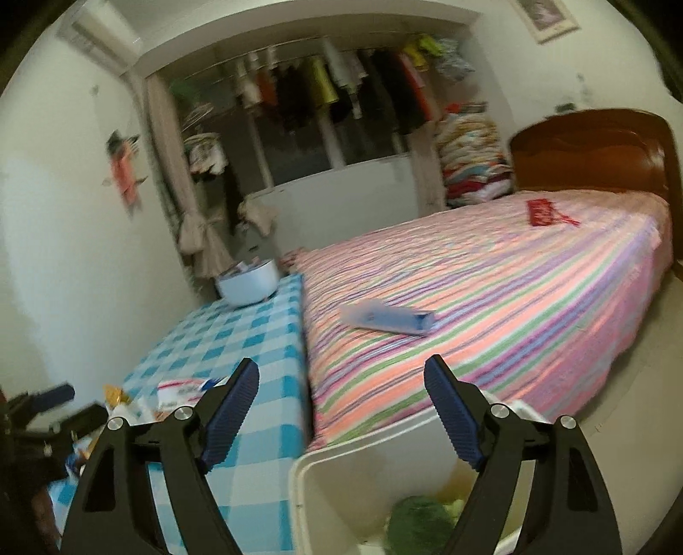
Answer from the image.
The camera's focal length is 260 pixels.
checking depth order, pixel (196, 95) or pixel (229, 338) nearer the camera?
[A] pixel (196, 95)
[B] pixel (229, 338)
[B] pixel (229, 338)
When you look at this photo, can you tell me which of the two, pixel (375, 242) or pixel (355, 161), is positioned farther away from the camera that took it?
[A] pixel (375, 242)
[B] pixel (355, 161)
[B] pixel (355, 161)
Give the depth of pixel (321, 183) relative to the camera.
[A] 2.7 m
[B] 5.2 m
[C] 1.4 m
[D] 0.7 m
[A] 2.7 m
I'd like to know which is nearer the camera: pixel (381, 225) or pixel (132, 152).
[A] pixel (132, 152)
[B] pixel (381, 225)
[A] pixel (132, 152)
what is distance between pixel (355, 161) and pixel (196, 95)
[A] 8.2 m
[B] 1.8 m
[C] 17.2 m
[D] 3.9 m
[B] 1.8 m
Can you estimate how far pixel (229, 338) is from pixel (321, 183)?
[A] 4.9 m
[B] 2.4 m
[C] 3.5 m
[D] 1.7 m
[B] 2.4 m
